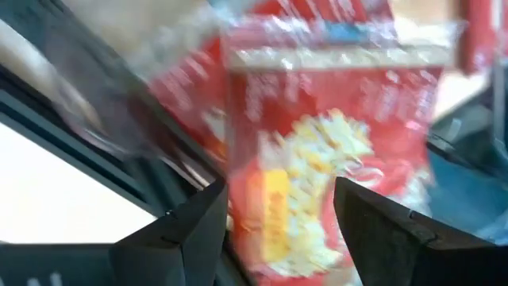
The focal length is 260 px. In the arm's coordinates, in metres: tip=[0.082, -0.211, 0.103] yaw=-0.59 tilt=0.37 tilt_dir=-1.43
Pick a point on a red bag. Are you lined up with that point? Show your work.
Red bag: pixel (317, 160)
Spot straight below the gripper: (253, 132)
Error right in the picture ≈ 0.039 m
Error up in the picture ≈ -0.021 m
Picture right, in the arm's axes = (cos(yaw), sin(yaw)) = (cos(-0.59), sin(-0.59)) = (0.831, -0.556)
Picture up, in the arm's axes = (-sin(yaw), cos(yaw)) = (0.556, 0.831)
Move = error right · picture right + error up · picture up = 0.039 · (0.831, -0.556) + (-0.021) · (0.556, 0.831) = (0.021, -0.039) m
Goal = tip + move = (0.082, -0.211) + (0.021, -0.039) = (0.103, -0.250) m
Length of the move = √(0.021² + (-0.039)²) = 0.044 m
Lined up (within 0.02 m)? 0.044 ≥ 0.02, so no
